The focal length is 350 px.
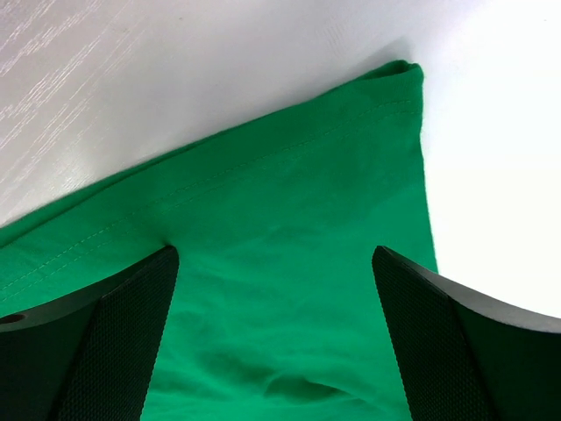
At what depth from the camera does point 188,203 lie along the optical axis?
0.435ft

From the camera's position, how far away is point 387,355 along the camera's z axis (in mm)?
241

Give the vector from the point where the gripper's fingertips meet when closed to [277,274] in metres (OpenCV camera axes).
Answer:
(0.001, 0.012, 0.018)

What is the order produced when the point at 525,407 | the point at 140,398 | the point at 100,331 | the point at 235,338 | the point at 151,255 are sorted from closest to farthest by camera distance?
the point at 525,407
the point at 100,331
the point at 140,398
the point at 151,255
the point at 235,338

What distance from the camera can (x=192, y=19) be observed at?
97 mm

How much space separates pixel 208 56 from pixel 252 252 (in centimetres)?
8.2

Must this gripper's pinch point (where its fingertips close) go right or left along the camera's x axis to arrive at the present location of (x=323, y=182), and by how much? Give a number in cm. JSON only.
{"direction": "right", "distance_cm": 2.1}

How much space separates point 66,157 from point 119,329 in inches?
2.31

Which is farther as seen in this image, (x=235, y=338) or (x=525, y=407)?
(x=235, y=338)

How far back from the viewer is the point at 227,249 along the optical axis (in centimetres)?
14.8

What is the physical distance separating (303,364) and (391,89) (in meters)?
0.180

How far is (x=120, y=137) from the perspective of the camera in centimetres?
11.2

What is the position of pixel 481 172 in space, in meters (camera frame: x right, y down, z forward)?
(0.105, -0.021, 0.179)

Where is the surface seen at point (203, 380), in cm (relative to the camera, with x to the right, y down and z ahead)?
(-4.6, 10.0, 20.4)

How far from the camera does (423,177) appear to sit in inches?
6.25

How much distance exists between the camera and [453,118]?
15.0 centimetres

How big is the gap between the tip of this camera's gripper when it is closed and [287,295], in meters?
0.039

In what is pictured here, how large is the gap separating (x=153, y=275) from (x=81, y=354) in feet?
0.145

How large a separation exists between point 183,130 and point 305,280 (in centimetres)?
9.6

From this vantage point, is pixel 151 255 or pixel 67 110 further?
pixel 151 255

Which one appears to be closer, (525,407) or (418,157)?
(525,407)

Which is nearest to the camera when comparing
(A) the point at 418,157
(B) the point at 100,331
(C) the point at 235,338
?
(B) the point at 100,331

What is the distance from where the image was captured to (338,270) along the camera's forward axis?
0.584 feet

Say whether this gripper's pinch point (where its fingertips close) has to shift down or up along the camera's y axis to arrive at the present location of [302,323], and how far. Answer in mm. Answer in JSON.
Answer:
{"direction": "down", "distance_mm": 45}

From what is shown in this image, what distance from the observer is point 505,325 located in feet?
0.215

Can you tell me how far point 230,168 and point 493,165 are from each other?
140 millimetres

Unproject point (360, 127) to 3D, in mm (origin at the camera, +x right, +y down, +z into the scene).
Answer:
(30, -32, 131)
